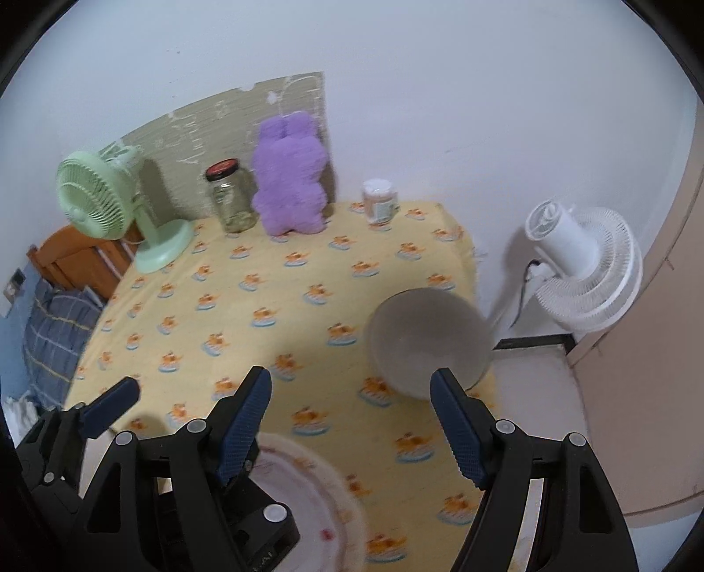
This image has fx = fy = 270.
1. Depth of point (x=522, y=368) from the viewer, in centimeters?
98.5 centimeters
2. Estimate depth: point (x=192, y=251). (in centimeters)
48.2 centimeters
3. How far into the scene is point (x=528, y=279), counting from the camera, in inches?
19.0 inches
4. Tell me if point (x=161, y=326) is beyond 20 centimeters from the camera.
yes
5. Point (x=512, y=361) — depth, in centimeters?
101.2 centimeters
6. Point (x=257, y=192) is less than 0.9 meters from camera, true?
yes
